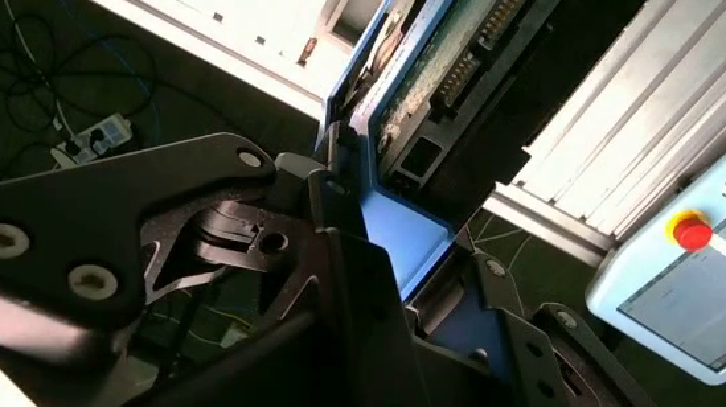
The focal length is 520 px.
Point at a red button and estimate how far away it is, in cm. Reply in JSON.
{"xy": [692, 233], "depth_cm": 46.8}
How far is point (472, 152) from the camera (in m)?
0.125
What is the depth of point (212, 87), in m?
1.336
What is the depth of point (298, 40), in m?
0.450
